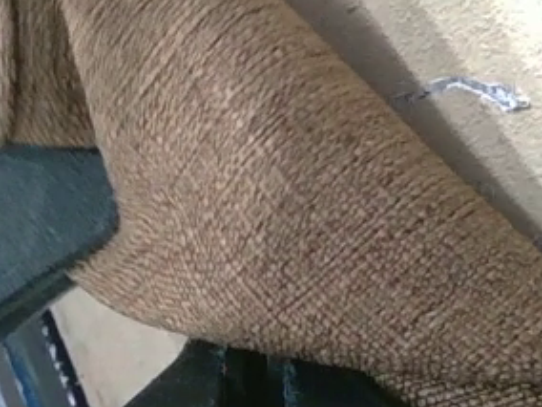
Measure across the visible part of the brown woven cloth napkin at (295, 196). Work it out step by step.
Real size ≈ 4.2 cm
Edge pixels: (170, 328), (385, 103)
Size in pixels = √((385 − 170)² + (328 − 103)²) = 311 px
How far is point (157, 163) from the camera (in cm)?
11.1
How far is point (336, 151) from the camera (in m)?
0.10
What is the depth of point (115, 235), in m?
0.12
